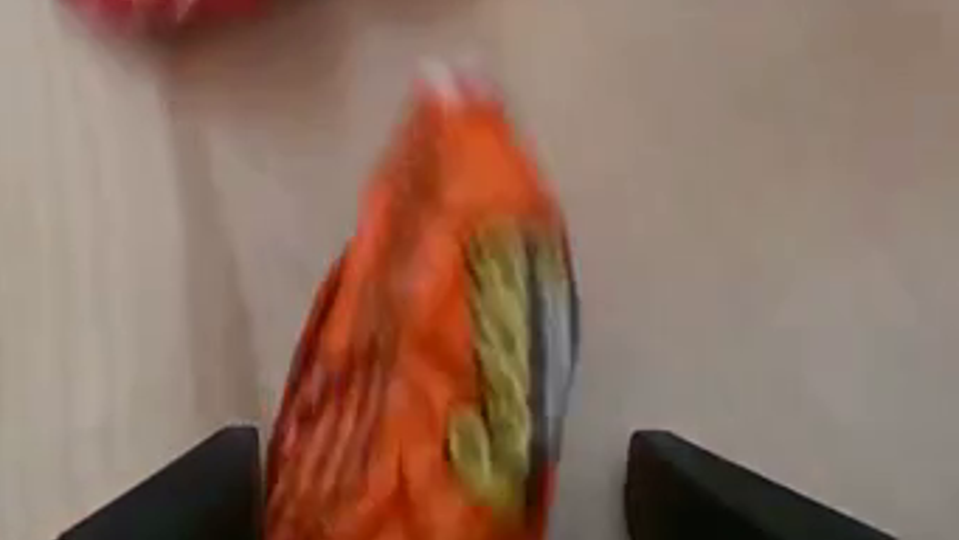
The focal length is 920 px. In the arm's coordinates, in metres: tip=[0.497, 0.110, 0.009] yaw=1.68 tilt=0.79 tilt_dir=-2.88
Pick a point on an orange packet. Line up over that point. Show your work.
Orange packet: at (417, 420)
Where the gripper would land: (449, 454)
Gap right in the picture ≈ -0.002 m
Gap up in the picture ≈ -0.002 m
Picture right, in the arm's axes = (cos(yaw), sin(yaw)) = (cos(1.68), sin(1.68)) = (-0.109, 0.994)
Picture up, in the arm's axes = (-sin(yaw), cos(yaw)) = (-0.994, -0.109)
Move = gap right * picture right + gap up * picture up = -0.002 * (-0.109, 0.994) + (-0.002) * (-0.994, -0.109) = (0.002, -0.002) m
New position = tip + move = (0.497, 0.110) + (0.002, -0.002) = (0.499, 0.108) m
Length of the move = sqrt(0.002^2 + (-0.002)^2) = 0.003 m
Lined up before moving (within 0.02 m)? 0.003 < 0.02, so yes
